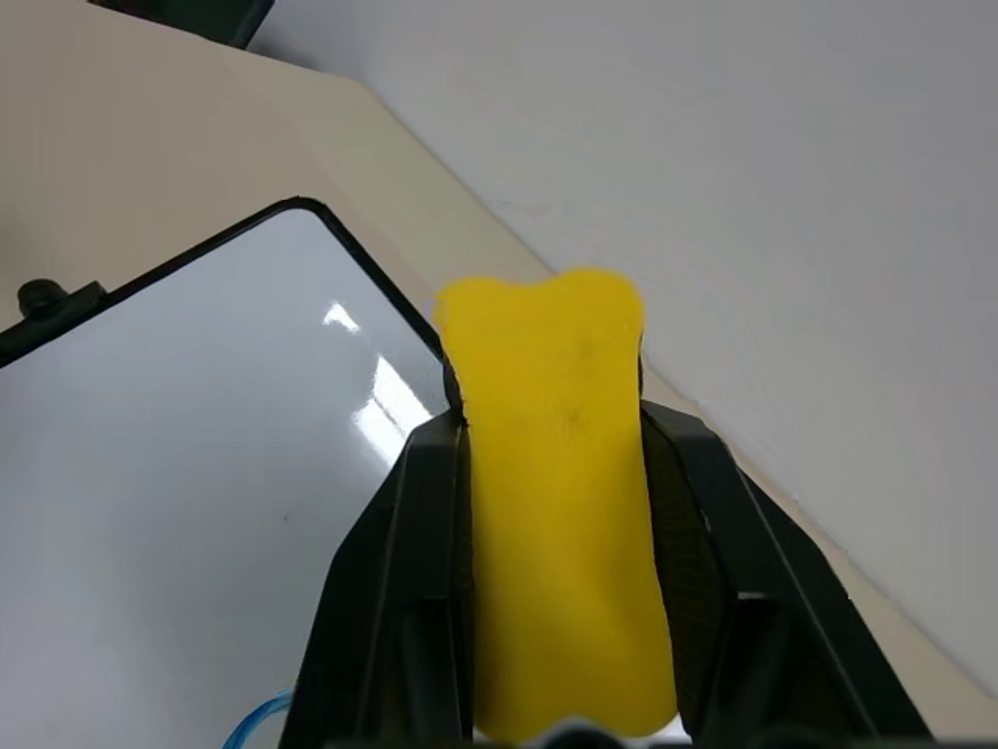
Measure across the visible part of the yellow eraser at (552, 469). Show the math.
Actual size ≈ 6.4 cm
Endpoints: (537, 283), (574, 716)
Size in pixels = √((574 - 537)² + (716 - 283)²) = 435 px
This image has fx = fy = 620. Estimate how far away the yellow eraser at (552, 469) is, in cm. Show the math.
Depth = focal length · actual size / size in pixels = 620 · 6.4 / 435 = 9.1 cm
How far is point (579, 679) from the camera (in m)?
0.08
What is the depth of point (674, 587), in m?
0.08
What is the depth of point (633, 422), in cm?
9.1
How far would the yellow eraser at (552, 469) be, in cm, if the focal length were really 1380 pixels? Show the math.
Depth = focal length · actual size / size in pixels = 1380 · 6.4 / 435 = 20.3 cm
